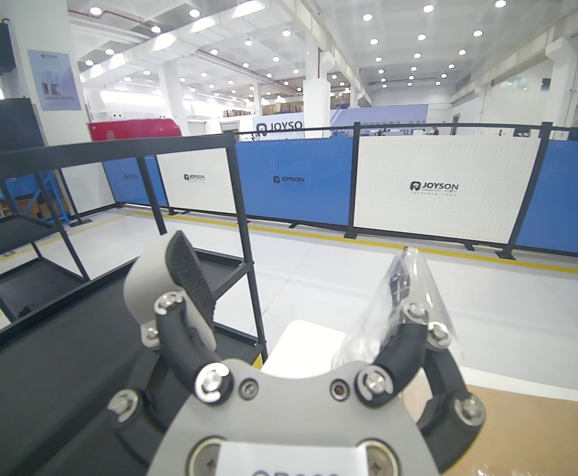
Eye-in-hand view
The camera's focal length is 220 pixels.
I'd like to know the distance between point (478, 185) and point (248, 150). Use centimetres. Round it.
234 centimetres.
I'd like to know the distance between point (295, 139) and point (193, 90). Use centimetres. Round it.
364 centimetres.
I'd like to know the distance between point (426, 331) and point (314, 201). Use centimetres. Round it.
246 centimetres.
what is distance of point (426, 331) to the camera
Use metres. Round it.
0.08 metres.
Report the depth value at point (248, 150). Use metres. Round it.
2.52 metres.
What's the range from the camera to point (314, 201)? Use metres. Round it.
2.49 metres.
